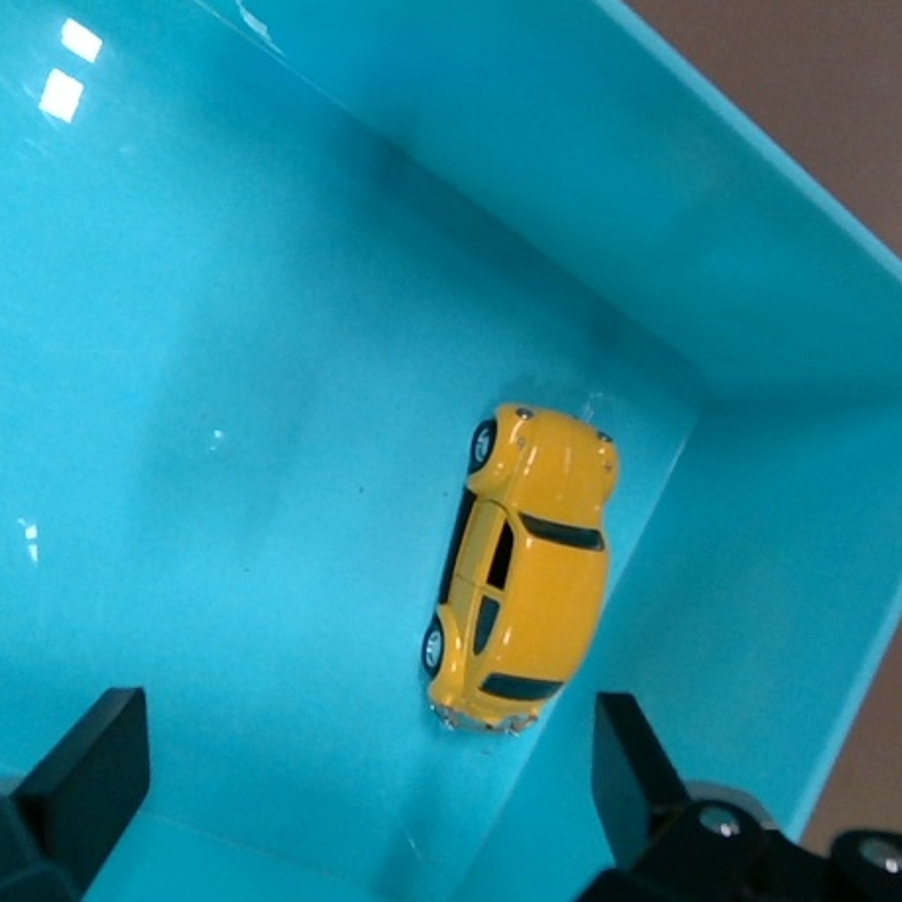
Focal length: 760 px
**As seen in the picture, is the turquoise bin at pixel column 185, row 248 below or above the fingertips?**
above

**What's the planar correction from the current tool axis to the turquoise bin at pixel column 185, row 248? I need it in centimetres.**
6.1 to the left, then 10.7 up

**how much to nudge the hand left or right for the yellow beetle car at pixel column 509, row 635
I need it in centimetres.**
3.6 to the right

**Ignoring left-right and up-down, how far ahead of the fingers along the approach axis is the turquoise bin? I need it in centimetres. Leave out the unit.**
7.5

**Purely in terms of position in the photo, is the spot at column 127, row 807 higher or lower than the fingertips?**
lower

